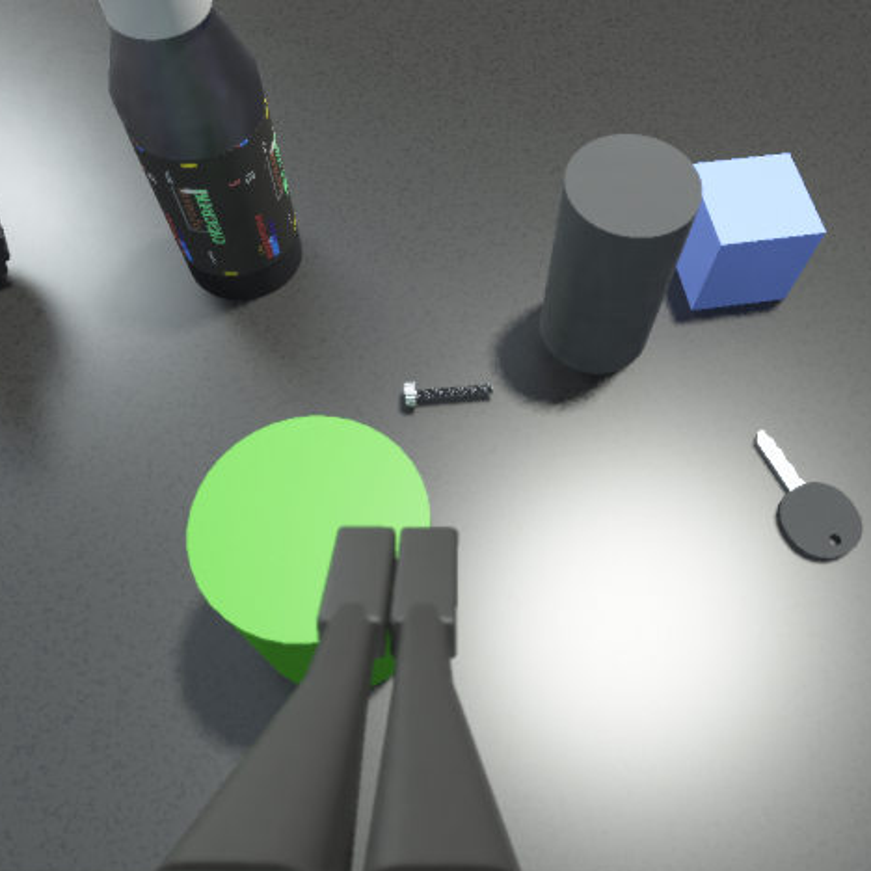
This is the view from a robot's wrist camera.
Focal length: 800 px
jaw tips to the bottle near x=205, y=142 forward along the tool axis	153 mm.
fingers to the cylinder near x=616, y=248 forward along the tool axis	131 mm.
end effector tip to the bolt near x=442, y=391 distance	163 mm.
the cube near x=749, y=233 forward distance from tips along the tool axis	177 mm.
